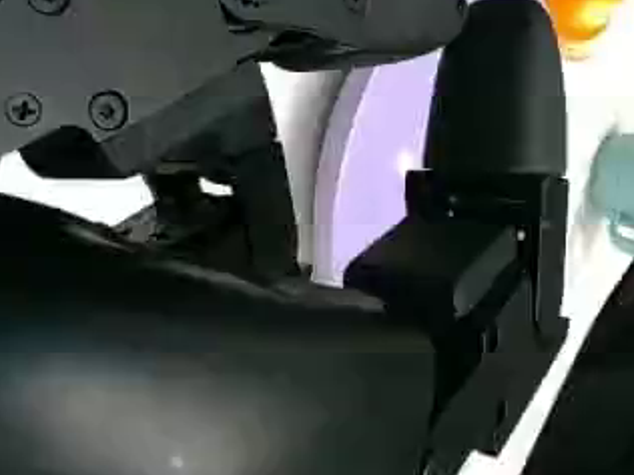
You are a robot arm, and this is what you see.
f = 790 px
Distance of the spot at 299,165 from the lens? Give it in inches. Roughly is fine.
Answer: 12 inches
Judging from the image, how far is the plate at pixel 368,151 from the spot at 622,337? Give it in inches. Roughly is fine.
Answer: 29 inches
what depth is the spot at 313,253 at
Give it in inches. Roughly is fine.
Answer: 12 inches
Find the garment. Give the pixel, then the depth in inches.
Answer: no garment in view
